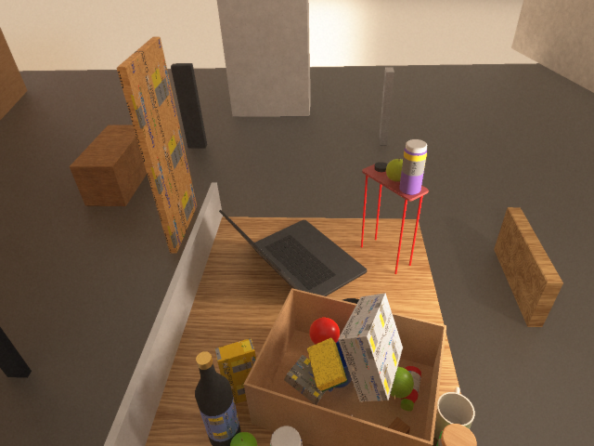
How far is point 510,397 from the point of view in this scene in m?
1.746

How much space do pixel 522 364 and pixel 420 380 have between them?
99.9 centimetres

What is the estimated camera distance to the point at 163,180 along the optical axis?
7.535ft

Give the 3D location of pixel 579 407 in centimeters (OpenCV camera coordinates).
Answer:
(110.5, 72.0, 170.3)

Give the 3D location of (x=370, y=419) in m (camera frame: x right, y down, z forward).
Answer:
(0.177, 0.472, 1.047)

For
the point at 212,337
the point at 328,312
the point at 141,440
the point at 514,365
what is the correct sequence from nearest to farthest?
the point at 141,440
the point at 328,312
the point at 212,337
the point at 514,365

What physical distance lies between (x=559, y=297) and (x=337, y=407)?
1604mm

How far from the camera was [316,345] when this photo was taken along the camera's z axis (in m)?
1.047

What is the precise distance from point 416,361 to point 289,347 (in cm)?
34.6

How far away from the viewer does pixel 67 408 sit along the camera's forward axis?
1.779 meters

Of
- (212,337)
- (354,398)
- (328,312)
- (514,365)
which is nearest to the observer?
(354,398)

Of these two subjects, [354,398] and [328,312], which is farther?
[328,312]

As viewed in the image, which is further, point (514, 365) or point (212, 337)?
point (514, 365)

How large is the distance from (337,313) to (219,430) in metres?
0.405

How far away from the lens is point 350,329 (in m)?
0.904

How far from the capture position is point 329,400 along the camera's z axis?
108.9 cm

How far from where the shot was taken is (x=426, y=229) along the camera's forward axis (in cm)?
259.5

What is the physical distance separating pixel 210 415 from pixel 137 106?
1.514 metres

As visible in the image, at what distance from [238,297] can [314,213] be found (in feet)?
4.755

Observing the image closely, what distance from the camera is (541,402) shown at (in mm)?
1723

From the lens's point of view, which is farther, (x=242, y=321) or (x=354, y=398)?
(x=242, y=321)

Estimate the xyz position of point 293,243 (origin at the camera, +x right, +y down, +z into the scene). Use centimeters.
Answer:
(-1.2, 7.5, 155.7)

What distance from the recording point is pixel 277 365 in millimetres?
1160
